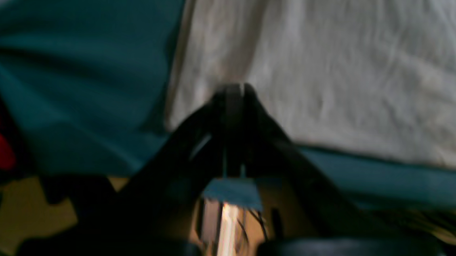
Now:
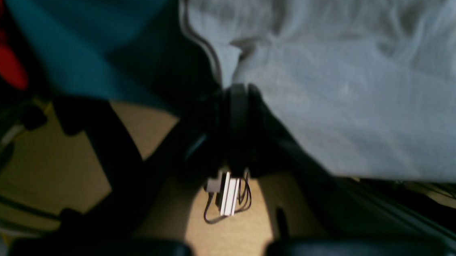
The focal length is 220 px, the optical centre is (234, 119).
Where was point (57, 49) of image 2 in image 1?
[42, 122]
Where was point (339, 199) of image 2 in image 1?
on the gripper
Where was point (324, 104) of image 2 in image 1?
hidden
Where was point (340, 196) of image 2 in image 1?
on the gripper
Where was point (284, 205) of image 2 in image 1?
on the gripper
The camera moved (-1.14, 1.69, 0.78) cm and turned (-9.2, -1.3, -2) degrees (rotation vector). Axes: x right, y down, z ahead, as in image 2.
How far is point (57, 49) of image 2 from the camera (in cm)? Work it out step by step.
Same point in image 1: (42, 122)
Lens distortion: small
Without the rotation = (42, 122) rotated by (9.2, 1.3, 2) degrees = (49, 80)
Shift in y = 80 - 49 = 31 px
Pixels from centre = 80 - 119 = -39 px
Depth = (focal length × move down - pixels from centre × move ahead) / shift = (220 × 1.69 - (-39) × 0.78) / 31 = (371.8 - (-30.42)) / 31 = 402.22 / 31 = 13.0 cm
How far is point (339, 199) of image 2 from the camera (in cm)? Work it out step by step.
Same point in image 1: it moves with the camera, so can't triangulate
Depth ≈ 5.6 cm
